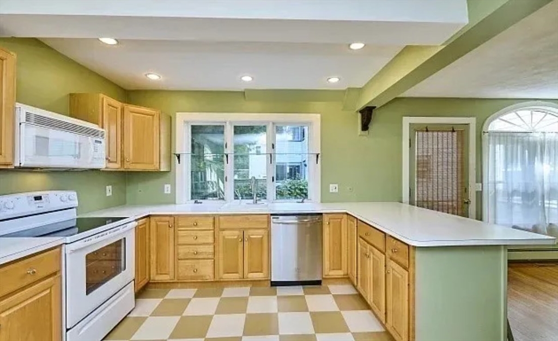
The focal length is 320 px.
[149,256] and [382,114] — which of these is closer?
[149,256]

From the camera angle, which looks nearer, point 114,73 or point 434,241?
point 434,241

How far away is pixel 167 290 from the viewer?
3.41m

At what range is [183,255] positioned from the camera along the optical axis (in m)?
3.43

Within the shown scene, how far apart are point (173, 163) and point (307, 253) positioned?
1.97 m

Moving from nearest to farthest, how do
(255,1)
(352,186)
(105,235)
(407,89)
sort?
1. (255,1)
2. (105,235)
3. (407,89)
4. (352,186)

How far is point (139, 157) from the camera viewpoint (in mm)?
3510

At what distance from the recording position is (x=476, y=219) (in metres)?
4.24

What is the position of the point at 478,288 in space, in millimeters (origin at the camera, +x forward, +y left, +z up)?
(2014, -1241, -739)

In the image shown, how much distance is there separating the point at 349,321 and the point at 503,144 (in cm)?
328

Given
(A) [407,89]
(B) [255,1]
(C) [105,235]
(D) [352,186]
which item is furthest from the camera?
(D) [352,186]

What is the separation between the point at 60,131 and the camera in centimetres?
230

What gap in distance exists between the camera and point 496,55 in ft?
9.01

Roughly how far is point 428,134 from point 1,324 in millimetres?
4366

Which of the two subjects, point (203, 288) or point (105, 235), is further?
point (203, 288)

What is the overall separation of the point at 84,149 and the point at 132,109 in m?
0.94

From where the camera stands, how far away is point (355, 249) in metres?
3.30

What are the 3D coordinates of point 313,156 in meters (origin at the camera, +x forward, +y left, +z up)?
(4.13, -0.44, 0.18)

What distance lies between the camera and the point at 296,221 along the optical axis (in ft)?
11.4

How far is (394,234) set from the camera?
2215 mm

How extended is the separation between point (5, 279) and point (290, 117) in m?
3.16

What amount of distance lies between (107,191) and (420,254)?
3169 mm

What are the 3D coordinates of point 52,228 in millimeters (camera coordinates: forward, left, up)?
(2281, 1602, -410)
